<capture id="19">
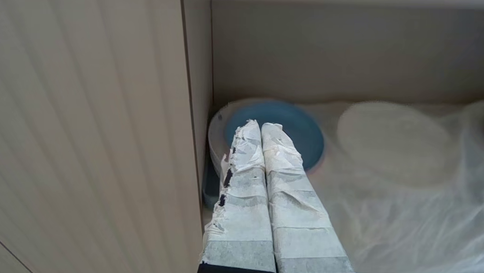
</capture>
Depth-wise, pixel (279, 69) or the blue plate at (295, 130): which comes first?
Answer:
The blue plate at (295, 130) is nearer.
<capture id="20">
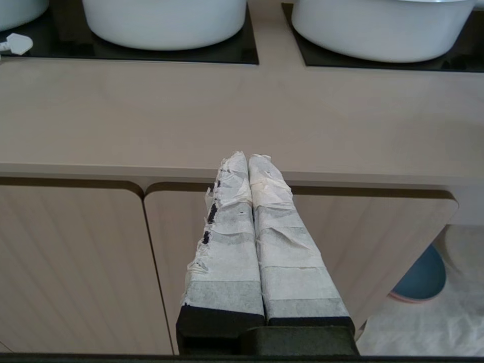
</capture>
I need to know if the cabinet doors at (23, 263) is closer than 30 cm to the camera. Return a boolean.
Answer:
False
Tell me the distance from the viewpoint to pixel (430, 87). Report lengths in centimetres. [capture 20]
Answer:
Roughly 56.9 cm.
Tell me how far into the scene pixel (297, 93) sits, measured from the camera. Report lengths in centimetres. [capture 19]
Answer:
That's 80.4 cm.
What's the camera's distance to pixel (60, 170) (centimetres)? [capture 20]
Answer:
37.4 cm.
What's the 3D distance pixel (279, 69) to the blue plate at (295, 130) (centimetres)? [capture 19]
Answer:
approx 19.6 cm
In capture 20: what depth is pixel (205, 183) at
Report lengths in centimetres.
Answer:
Around 40.5 cm.
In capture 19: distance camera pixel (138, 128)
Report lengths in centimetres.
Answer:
37.8 cm, roughly.
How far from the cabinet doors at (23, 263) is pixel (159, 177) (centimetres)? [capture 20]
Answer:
That's roughly 31.2 cm.
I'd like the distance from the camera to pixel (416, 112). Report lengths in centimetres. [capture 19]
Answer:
Somewhere near 70.4 cm.
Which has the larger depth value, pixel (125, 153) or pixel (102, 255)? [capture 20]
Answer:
Pixel (102, 255) sits farther back.
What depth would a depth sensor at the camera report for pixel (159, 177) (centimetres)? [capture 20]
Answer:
It's roughly 39.3 cm from the lens.
